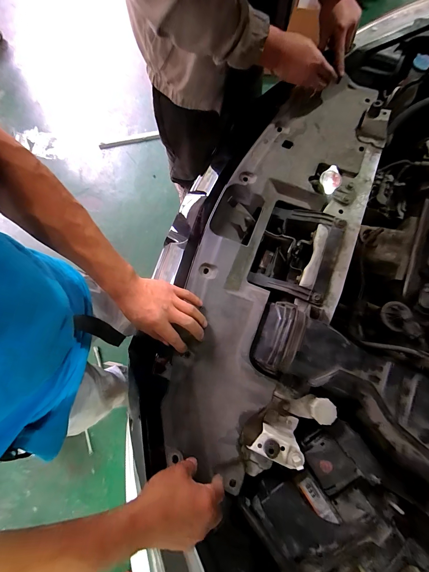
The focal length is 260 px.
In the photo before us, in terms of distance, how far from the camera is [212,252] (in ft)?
1.655

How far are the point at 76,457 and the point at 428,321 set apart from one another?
4.716ft

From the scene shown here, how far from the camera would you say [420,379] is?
0.414 m

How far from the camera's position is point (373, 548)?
1.227ft

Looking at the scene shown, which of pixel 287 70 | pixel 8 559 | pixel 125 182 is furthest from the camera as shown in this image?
pixel 125 182

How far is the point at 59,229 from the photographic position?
345 millimetres

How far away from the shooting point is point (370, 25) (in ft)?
1.851

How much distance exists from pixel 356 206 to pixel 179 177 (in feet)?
2.809

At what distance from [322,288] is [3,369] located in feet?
1.549

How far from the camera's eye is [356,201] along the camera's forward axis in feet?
1.702

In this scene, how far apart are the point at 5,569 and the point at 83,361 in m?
0.296

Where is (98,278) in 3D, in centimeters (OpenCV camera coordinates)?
(-17.8, -1.1, 39.7)

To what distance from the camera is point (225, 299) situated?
47.4 centimetres

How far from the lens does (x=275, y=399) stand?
0.455m

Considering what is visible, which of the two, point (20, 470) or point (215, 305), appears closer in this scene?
point (215, 305)

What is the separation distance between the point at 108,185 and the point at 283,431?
152.4 cm

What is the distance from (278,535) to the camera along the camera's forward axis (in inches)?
15.27

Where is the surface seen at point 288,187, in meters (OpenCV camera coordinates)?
(0.152, -0.201, 0.528)

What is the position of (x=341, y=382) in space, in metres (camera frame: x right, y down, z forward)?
(0.203, 0.154, 0.411)

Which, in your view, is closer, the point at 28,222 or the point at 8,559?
the point at 8,559

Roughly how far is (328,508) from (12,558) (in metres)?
0.403

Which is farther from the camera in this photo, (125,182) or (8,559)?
(125,182)

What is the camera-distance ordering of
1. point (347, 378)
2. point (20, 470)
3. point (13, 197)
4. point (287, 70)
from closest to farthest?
point (13, 197), point (347, 378), point (287, 70), point (20, 470)
